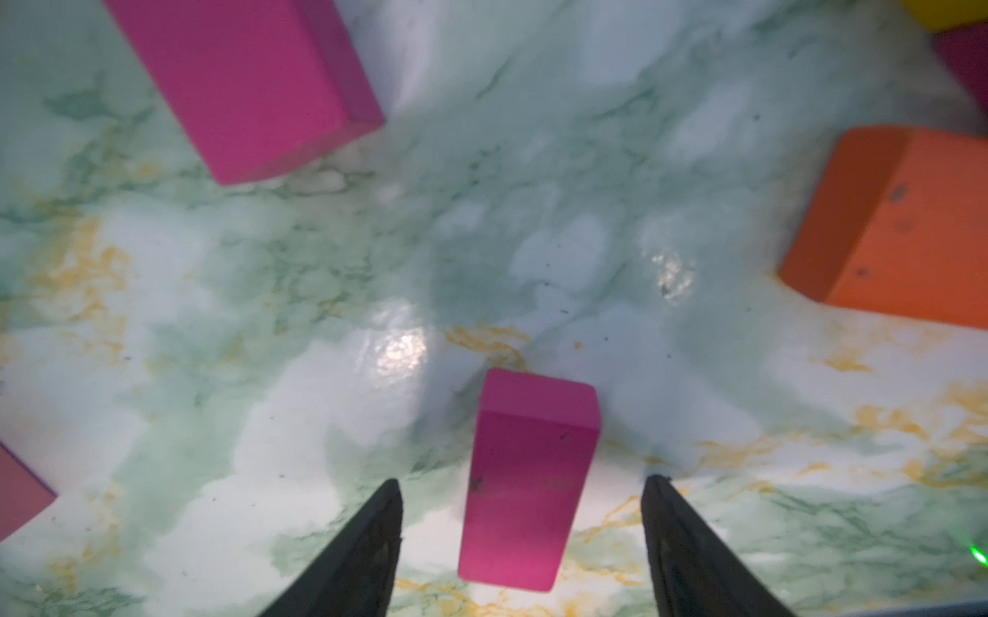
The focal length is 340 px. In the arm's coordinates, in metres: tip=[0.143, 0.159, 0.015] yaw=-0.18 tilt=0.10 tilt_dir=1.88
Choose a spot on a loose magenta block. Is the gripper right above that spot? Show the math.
Loose magenta block: at (528, 428)
Where the gripper would land: (515, 498)
Offset right in the picture ~ 0.003 m
Offset up in the picture ~ 0.028 m
Picture right, in the arm's axes = (cos(yaw), sin(yaw)) = (cos(-0.18), sin(-0.18)) = (0.984, -0.179)
Picture up, in the arm's axes = (-sin(yaw), cos(yaw)) = (0.179, 0.984)
Move = offset right * picture right + offset up * picture up = 0.003 * (0.984, -0.179) + 0.028 * (0.179, 0.984) = (0.008, 0.027) m
New position = tip + move = (0.143, 0.159) + (0.008, 0.027) = (0.151, 0.186) m
Distance to move = sqrt(0.008**2 + 0.027**2) = 0.028 m
Lined up (within 0.02 m)? 0.028 >= 0.02, so no
